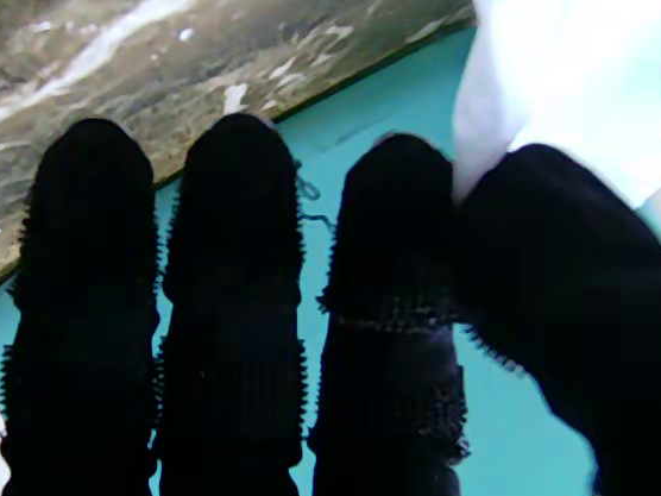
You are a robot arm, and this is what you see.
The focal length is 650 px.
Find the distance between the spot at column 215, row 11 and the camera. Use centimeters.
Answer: roughly 12.7 centimeters
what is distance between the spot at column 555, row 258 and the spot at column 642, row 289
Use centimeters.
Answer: roughly 1.0 centimeters
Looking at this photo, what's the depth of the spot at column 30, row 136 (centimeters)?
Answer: roughly 12.5 centimeters
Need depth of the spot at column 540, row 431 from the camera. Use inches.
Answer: roughly 8.1 inches
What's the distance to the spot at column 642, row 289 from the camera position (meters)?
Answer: roughly 0.068 meters
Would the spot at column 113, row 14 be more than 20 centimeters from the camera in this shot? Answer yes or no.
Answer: no
